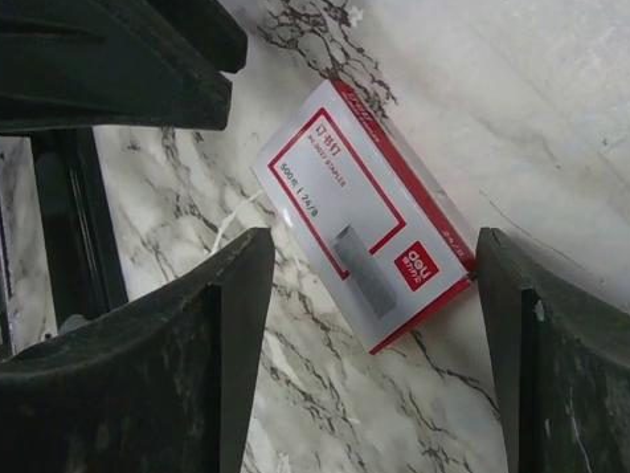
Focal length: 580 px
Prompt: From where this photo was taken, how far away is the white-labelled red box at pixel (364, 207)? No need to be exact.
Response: 16 centimetres

